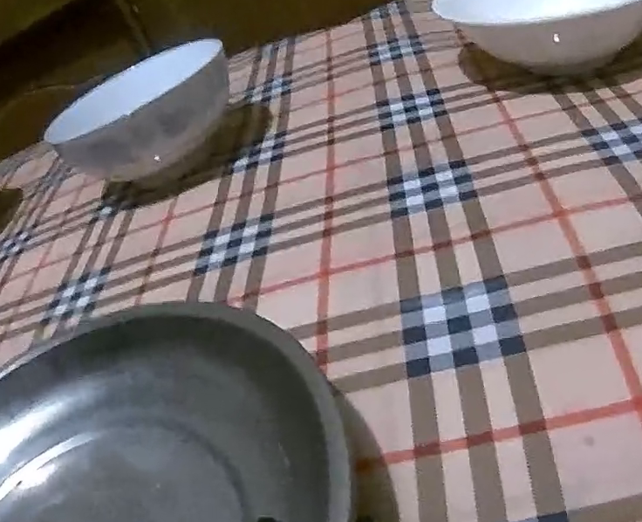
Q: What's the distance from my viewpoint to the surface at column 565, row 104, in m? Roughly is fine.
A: 0.32 m or so.
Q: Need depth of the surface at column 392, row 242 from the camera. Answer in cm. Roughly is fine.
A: Approximately 27 cm.
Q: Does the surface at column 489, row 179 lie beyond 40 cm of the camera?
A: No
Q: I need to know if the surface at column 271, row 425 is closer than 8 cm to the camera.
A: No
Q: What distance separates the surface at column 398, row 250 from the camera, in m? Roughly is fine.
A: I'd estimate 0.26 m.
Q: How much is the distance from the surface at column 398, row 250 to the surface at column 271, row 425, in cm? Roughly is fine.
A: roughly 11 cm
